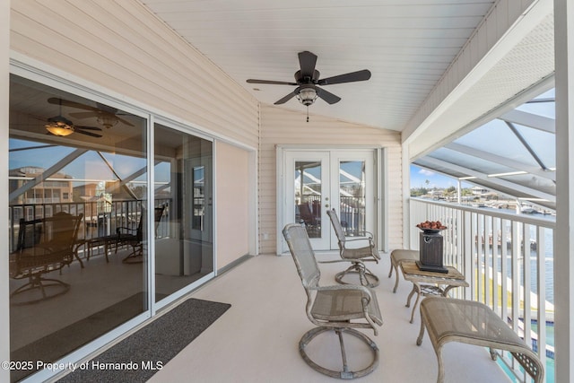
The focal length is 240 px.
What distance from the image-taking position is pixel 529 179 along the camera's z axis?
565cm

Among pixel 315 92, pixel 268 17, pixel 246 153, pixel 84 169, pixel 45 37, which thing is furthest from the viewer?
pixel 246 153

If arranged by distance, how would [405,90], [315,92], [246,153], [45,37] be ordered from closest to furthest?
[45,37] < [315,92] < [405,90] < [246,153]

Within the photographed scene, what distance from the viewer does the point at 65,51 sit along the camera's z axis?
1718 millimetres

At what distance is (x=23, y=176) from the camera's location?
159 centimetres

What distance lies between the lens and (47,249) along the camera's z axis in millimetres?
1767

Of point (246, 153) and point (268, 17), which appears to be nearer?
point (268, 17)

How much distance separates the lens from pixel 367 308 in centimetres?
171

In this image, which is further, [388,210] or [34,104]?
[388,210]

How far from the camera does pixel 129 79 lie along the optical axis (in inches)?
86.9

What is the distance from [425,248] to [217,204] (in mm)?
2875

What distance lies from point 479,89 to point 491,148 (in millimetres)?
2970

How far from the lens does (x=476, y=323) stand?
61.1 inches

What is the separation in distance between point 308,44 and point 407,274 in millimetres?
2643

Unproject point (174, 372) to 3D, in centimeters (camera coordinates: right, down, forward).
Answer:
(-83, 134, 177)

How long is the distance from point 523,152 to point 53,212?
22.2 feet

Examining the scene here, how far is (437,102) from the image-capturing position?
3.08 metres

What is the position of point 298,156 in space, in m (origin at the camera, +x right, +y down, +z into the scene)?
(0.24, -0.74, 5.03)

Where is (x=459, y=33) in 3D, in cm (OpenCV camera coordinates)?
(157, -144, 217)

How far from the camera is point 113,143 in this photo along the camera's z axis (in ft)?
7.18

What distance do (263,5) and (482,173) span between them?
7.75 metres

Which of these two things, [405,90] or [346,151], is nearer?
[405,90]

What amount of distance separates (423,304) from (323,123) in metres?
3.92
